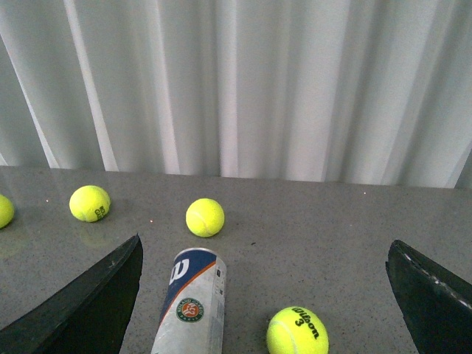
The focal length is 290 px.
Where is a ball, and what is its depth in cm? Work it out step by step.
Position in the image: (205, 217)
Opposite edges: (185, 217), (224, 217)
Span in pixels = 224 - 185 = 39 px
Real span: about 6.8 cm
Depth = focal length * real span / span in pixels = 290 * 6.8 / 39 = 50.6 cm
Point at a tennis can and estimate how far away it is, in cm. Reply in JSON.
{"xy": [192, 305], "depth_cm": 32.8}
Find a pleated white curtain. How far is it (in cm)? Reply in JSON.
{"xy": [295, 88], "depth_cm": 61.7}
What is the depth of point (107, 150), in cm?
70.7
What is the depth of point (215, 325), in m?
0.321
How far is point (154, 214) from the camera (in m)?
0.586
